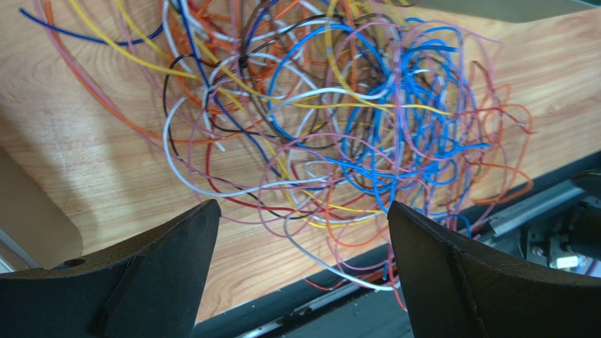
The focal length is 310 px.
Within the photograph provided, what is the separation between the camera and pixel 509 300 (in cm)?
6.2

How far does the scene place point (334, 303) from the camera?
0.849 ft

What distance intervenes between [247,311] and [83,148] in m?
0.155

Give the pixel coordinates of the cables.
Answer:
(352, 126)

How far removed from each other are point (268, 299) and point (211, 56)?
17.6 centimetres

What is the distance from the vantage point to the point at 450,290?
86 millimetres

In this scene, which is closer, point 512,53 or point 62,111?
point 62,111

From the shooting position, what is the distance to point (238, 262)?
0.209m

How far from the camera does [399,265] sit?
13.2cm

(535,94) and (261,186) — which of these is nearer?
(261,186)

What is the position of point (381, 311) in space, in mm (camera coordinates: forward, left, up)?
(278, -70, -128)

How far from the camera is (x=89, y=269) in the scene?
0.067 m

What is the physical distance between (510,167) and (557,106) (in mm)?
99

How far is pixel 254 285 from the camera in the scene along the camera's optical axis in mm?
217

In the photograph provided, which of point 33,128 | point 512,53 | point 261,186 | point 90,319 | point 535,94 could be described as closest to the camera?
point 90,319

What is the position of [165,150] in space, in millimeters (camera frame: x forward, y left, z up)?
(158, 73, 11)

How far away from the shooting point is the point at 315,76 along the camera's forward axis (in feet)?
0.662

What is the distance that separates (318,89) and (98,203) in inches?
5.69
